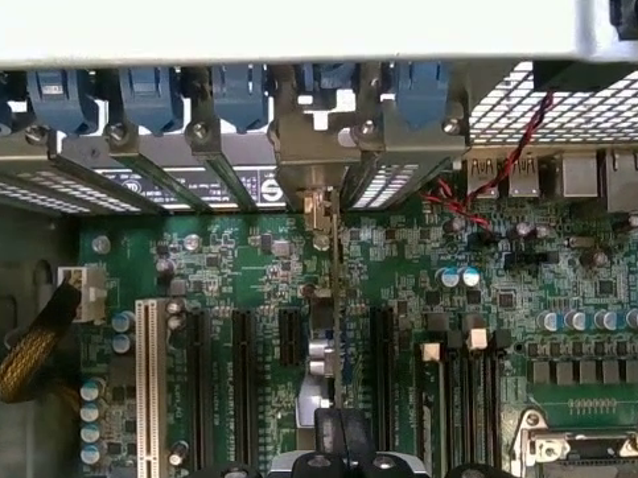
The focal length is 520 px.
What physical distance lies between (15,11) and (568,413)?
24.8 cm

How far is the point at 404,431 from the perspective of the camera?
8.97 inches

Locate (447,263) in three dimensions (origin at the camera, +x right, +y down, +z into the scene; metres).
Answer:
(0.058, 0.011, 0.237)

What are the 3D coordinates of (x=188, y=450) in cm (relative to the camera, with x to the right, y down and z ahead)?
(-5.8, 9.4, 22.4)

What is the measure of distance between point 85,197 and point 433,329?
15.2 cm

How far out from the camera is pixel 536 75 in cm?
11.2

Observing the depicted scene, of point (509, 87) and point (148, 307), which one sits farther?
point (148, 307)

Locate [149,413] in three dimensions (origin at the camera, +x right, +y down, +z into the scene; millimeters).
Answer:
(-73, 75, 217)

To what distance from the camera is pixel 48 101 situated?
0.113m

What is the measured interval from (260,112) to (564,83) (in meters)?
0.064

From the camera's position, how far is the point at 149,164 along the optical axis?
0.140 meters

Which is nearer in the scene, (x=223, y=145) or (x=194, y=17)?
(x=194, y=17)

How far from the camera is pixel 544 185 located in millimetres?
229

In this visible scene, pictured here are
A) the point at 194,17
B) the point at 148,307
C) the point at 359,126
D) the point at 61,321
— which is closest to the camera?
the point at 194,17

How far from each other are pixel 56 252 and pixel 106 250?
0.021 meters

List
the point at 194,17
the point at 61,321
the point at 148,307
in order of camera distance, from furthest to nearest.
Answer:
the point at 148,307 > the point at 61,321 > the point at 194,17

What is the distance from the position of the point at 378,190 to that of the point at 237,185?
0.049 meters

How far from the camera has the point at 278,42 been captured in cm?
8.7

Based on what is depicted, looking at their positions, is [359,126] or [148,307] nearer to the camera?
[359,126]

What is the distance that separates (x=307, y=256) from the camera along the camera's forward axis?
0.772ft

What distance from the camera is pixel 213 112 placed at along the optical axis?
125mm

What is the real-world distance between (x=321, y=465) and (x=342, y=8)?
0.087m

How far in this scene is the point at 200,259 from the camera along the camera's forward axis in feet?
0.767
